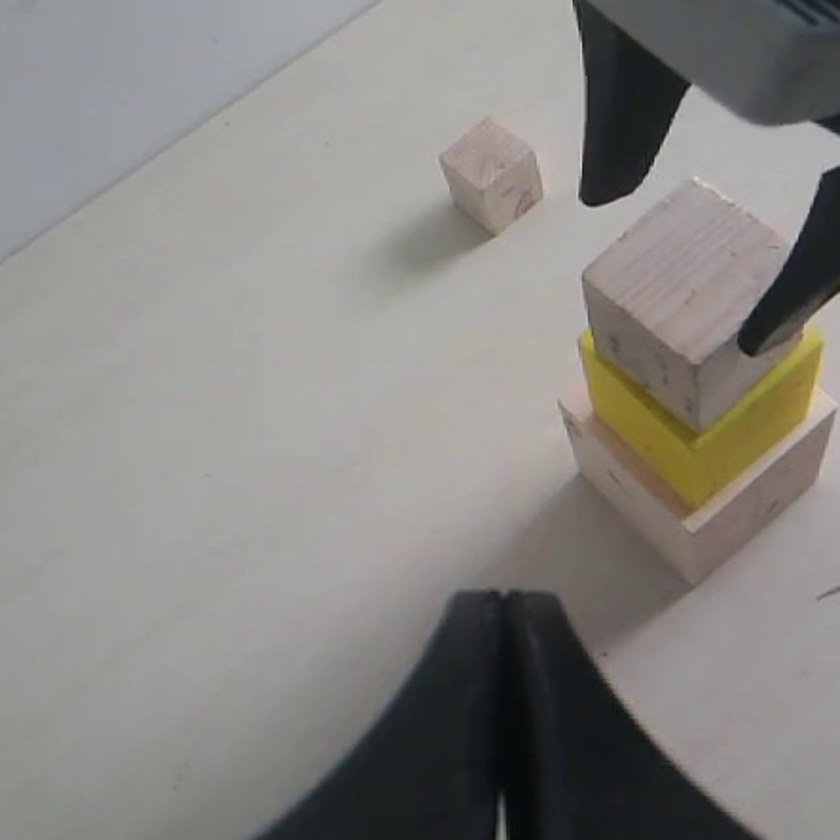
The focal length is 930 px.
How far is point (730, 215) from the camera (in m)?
0.287
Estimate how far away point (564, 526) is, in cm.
45.4
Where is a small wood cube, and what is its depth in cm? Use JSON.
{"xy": [693, 539], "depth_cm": 36.6}
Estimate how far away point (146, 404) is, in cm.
53.7
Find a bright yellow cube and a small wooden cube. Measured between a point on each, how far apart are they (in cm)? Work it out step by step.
Bright yellow cube: pixel (698, 463), depth: about 32.2 cm
Small wooden cube: pixel (492, 169), depth: about 51.0 cm
Difference in the image plane: about 16.7 cm
Depth difference = 51.0 - 32.2 = 18.8 cm
Total distance = sqrt(difference in the image plane^2 + depth difference^2) = sqrt(16.7^2 + 18.8^2) = 25.1 cm
